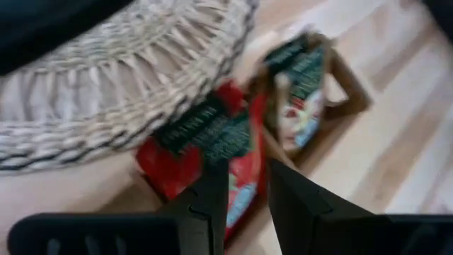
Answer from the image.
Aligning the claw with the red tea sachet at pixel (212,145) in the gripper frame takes 1.8 cm left and 0.7 cm up.
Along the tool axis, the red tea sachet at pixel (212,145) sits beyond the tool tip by 1.2 cm.
